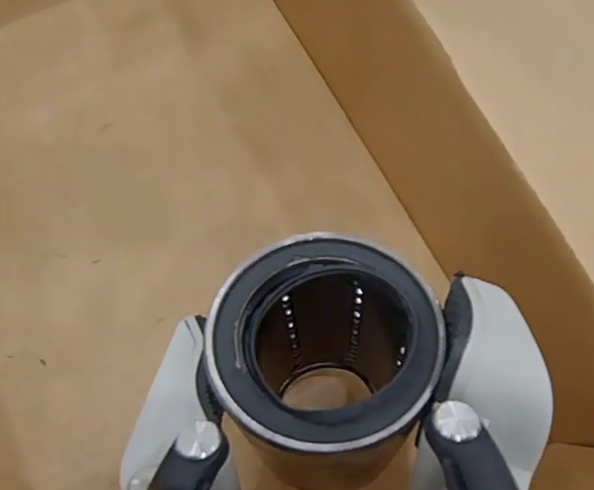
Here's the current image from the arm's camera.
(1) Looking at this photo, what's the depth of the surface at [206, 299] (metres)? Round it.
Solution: 0.19 m
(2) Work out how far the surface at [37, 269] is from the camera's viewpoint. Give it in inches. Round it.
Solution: 8 in
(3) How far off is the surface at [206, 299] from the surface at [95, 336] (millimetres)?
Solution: 43 mm
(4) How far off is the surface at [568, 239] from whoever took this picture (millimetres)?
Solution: 132 mm
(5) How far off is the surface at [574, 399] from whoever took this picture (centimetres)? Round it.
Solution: 15 cm
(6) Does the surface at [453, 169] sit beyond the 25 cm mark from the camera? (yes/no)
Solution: no
